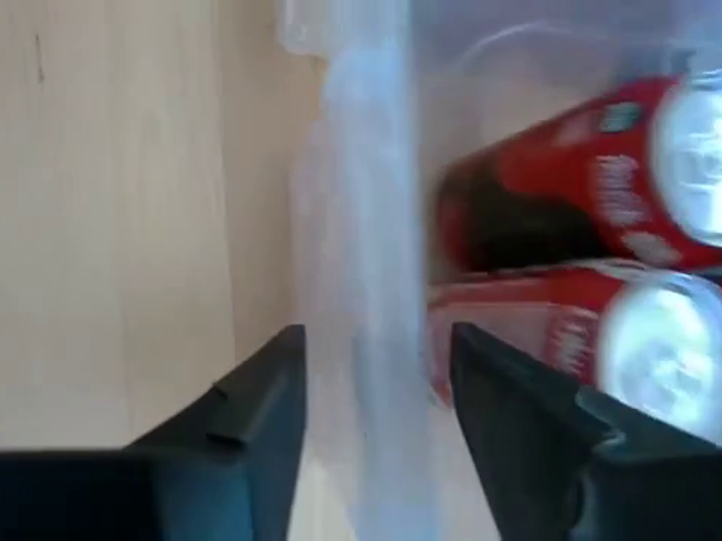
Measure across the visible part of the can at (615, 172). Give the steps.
Physical size ≈ 5.5 cm
Edge pixels: (608, 93), (624, 255)
Apparent size = √((624 − 608)² + (255 − 93)²) = 163 px
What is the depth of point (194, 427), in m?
0.06
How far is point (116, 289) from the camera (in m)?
0.21
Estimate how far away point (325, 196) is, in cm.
23.9
